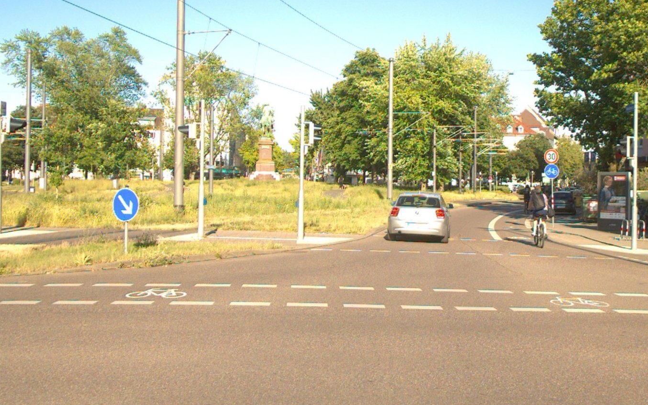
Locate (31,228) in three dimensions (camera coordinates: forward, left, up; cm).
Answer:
(2343, 857, -73)

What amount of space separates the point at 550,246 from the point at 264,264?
36.9ft

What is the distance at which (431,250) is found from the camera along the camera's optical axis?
1900cm

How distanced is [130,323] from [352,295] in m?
3.43

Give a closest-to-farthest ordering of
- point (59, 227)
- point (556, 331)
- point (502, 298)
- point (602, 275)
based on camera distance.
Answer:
point (556, 331) → point (502, 298) → point (602, 275) → point (59, 227)

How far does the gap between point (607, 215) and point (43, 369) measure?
94.1ft

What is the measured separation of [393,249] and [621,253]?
6652 millimetres

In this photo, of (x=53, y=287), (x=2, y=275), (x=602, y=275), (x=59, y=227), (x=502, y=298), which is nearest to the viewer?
(x=502, y=298)

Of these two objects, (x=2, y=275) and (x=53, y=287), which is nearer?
(x=53, y=287)

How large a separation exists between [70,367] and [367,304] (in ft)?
14.4

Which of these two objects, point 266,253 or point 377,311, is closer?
point 377,311

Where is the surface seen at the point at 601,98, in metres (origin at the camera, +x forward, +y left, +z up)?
(38.10, -13.98, 4.98)

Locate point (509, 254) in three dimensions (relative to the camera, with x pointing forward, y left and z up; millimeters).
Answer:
(18590, -4501, -1215)

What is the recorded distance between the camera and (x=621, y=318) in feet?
29.3

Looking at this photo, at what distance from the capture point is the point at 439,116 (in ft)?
257

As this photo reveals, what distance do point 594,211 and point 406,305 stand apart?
31.1 metres

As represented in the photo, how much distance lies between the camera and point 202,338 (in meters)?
7.42

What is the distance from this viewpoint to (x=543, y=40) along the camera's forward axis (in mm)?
41829

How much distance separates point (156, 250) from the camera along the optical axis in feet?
51.2

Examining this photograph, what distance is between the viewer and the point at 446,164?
78.6m

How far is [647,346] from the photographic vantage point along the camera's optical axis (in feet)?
24.0

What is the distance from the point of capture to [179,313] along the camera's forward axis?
29.1 ft

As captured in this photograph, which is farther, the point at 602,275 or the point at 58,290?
the point at 602,275
